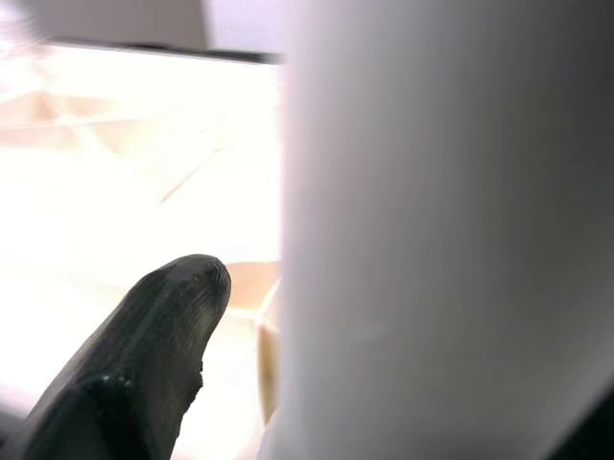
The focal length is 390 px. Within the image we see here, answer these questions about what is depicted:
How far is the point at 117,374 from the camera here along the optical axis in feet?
0.186

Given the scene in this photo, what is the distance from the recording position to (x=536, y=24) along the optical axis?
7.0cm

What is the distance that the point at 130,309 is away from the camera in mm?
67

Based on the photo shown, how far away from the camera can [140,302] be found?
6.8 cm

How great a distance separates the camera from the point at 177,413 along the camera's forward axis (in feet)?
0.232

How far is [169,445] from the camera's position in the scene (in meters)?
0.070

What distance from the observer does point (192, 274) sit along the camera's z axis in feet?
0.262

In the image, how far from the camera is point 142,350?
0.061 m

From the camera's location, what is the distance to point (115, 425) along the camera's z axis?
0.058 meters
